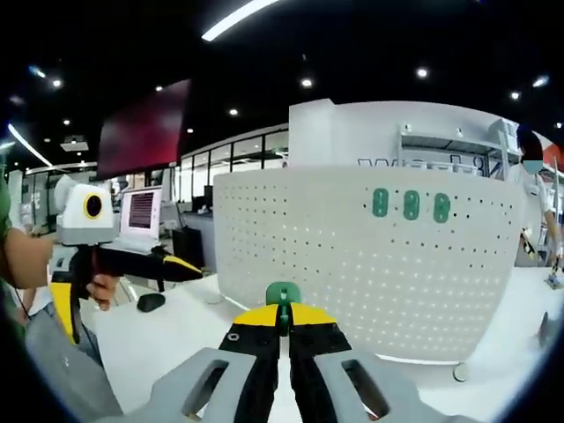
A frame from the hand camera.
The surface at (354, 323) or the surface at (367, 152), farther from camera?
surface at (367, 152)

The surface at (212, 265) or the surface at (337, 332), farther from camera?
surface at (212, 265)

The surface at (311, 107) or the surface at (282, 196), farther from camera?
surface at (311, 107)

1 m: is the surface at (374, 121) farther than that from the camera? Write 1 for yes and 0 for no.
1

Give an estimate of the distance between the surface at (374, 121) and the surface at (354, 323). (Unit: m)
2.74

